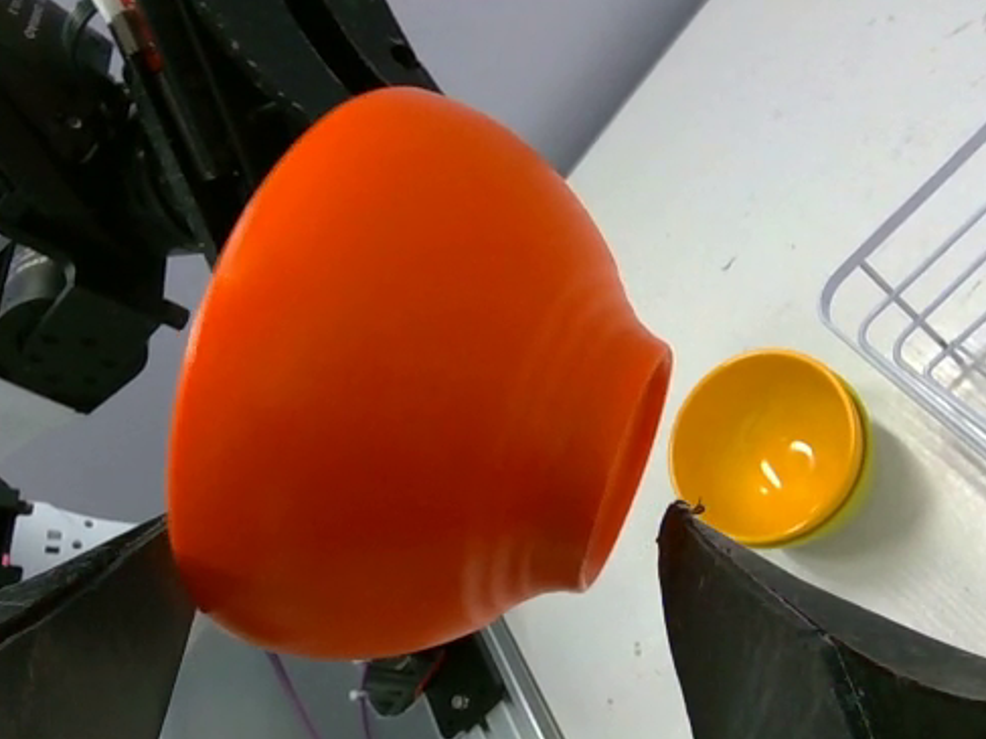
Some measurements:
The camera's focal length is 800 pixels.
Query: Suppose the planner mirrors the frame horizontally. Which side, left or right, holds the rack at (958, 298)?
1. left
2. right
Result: 1.
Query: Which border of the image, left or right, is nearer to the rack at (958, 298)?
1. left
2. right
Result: 2.
